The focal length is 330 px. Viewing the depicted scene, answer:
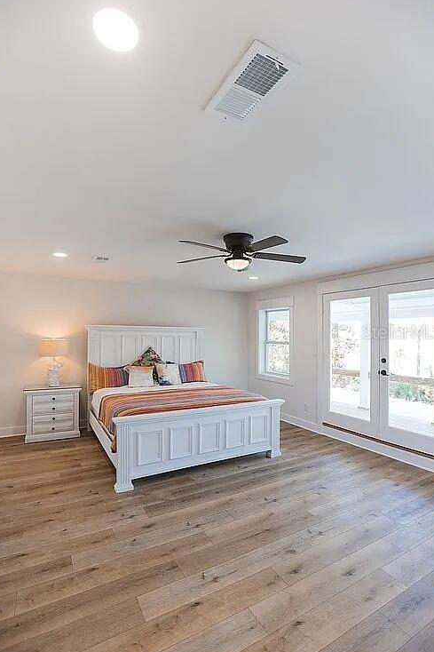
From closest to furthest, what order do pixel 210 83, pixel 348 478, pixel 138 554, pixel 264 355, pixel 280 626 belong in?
pixel 210 83, pixel 280 626, pixel 138 554, pixel 348 478, pixel 264 355

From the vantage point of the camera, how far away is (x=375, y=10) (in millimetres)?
1020

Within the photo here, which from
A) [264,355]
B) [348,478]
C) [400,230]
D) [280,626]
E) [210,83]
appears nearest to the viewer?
[210,83]

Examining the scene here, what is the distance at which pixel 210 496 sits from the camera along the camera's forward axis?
123 inches

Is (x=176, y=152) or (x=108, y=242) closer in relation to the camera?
(x=176, y=152)

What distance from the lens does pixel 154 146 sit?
1736mm

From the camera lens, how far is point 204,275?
17.1 ft

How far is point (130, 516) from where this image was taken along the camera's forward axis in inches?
109

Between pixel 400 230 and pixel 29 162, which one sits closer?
pixel 29 162

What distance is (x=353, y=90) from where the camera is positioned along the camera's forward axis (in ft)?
4.39

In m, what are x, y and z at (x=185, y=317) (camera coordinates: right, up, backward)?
(-0.60, 0.16, -6.42)

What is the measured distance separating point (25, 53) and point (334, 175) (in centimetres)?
161

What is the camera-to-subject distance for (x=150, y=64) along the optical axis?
121 centimetres

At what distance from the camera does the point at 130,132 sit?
1.62 meters

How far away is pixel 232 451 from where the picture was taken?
12.8 ft

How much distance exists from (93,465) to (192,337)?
9.61ft

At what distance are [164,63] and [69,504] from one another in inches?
129

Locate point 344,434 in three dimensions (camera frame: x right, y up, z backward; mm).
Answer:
(1855, -1580, -4801)

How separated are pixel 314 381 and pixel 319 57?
478 centimetres

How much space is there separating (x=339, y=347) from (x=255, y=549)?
3.34m

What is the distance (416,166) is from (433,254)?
2.31m

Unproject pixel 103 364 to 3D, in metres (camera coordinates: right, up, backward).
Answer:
(-1.87, -0.64, -5.49)

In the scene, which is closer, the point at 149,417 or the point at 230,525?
the point at 230,525
